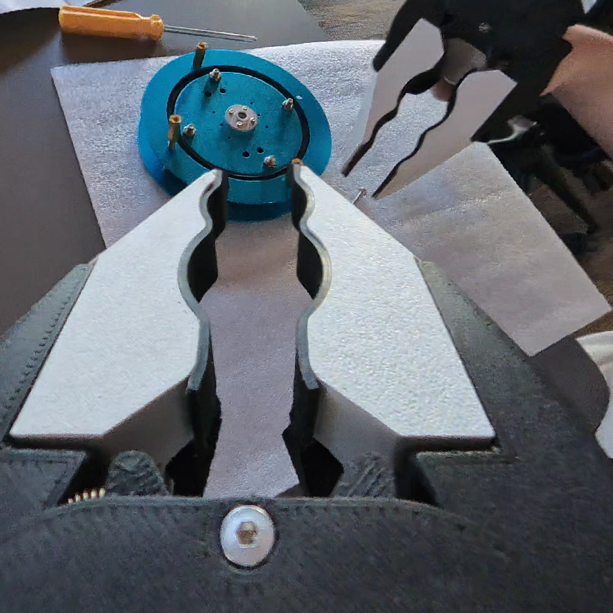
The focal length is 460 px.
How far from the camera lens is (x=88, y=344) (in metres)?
0.077

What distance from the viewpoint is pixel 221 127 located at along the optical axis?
0.843 feet

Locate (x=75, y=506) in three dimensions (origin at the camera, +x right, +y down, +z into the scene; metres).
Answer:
(-0.027, 0.022, 0.056)

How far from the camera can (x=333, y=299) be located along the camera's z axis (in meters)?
0.088

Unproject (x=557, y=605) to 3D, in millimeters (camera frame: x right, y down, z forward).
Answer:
(24, 27, 55)

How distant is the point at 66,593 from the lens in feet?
0.166

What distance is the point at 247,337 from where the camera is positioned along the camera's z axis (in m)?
0.248

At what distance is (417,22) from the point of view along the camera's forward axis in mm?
254

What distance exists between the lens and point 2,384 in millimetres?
70

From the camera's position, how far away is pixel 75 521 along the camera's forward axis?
0.055 meters

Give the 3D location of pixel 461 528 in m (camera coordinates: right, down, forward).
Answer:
(0.016, 0.023, 0.059)

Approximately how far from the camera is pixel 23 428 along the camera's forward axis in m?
0.066
